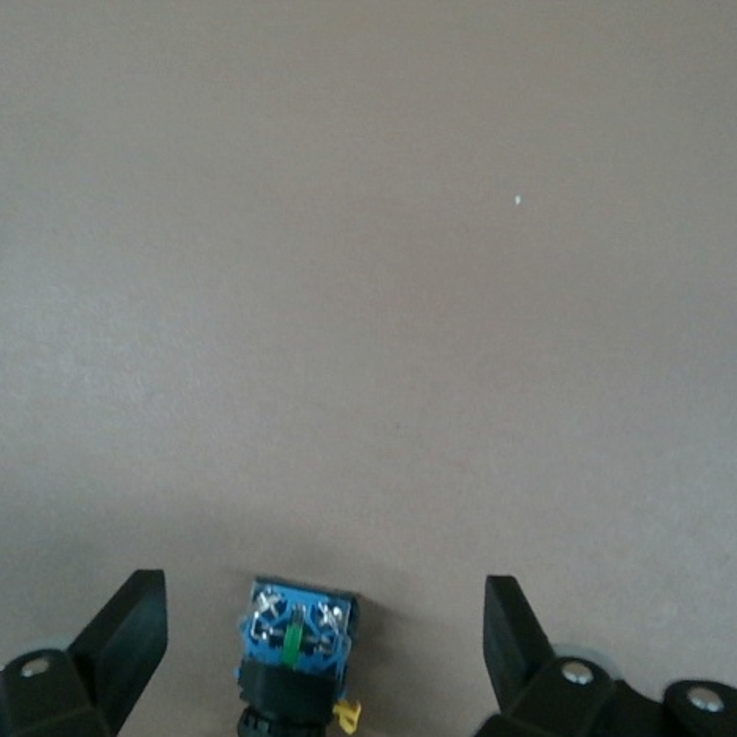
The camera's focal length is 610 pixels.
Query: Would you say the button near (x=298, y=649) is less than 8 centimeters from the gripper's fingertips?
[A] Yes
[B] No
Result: A
